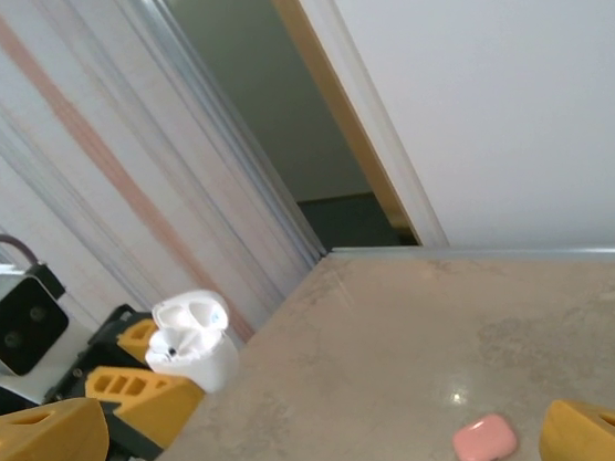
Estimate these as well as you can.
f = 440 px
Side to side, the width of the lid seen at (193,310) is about 1.9 cm.
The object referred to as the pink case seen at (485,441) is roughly 5.7 cm long.
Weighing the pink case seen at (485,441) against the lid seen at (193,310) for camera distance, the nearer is the lid.
